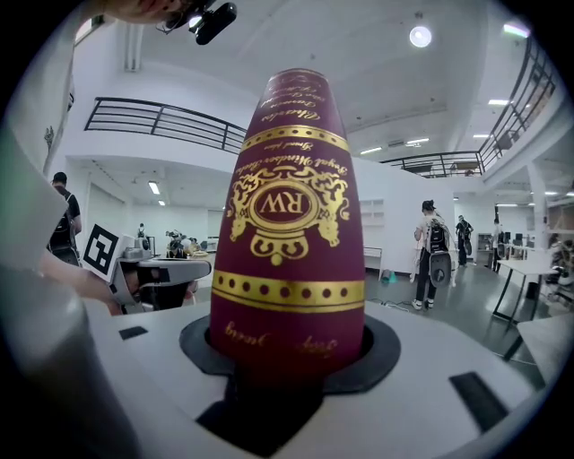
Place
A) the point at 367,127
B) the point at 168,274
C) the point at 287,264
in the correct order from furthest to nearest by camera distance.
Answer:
the point at 367,127
the point at 168,274
the point at 287,264

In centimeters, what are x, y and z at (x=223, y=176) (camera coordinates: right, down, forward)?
(-145.0, -116.3, 275.8)

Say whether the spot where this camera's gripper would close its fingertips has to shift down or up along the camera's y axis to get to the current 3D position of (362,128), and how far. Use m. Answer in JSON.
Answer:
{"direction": "up", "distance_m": 4.741}

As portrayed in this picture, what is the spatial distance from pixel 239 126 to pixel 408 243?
16.076 ft

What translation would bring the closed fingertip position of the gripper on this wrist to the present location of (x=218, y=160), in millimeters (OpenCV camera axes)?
(-1410, -1412, 2290)

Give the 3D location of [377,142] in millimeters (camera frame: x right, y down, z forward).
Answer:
(4688, -4538, 5666)

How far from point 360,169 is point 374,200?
95.7 centimetres

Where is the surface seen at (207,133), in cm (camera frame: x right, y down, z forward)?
(-175.7, -206.6, 232.5)

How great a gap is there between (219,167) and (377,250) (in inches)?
145.54

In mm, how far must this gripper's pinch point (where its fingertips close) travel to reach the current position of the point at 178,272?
153

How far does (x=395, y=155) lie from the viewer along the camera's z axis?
5.62 meters

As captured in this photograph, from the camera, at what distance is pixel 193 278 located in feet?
0.56

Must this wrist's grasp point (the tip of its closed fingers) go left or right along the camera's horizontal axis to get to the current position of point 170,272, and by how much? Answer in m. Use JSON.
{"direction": "left", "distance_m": 0.152}

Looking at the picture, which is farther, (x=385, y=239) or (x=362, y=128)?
(x=362, y=128)

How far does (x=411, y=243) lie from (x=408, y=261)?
1.422ft

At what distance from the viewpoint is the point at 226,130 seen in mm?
2556

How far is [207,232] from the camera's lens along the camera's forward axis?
261.28 inches

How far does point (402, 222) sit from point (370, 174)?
1.46m

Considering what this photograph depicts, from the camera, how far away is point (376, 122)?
4421mm

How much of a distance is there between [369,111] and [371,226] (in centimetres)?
491.7

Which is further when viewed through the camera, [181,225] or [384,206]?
[181,225]

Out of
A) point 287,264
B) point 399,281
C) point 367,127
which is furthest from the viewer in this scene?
point 367,127

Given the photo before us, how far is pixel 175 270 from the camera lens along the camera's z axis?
0.15 meters

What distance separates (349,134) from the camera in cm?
565.3

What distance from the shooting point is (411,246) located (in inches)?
97.61

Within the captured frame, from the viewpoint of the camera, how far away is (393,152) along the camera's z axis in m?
5.66
